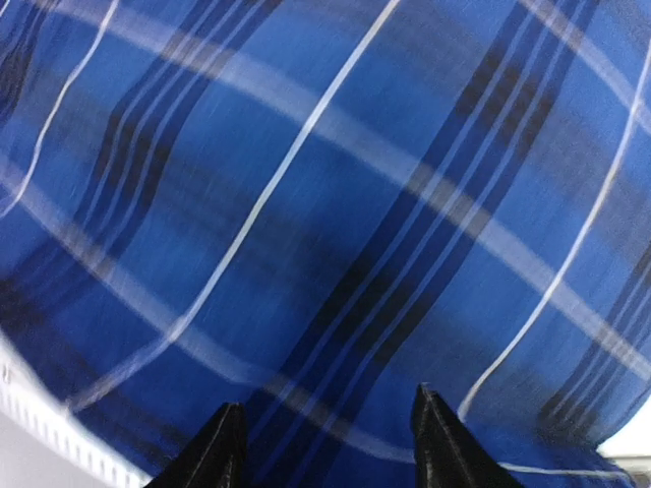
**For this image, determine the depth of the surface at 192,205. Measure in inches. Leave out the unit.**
5.4

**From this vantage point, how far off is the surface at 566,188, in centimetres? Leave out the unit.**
12.5

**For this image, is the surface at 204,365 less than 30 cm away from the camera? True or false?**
True.

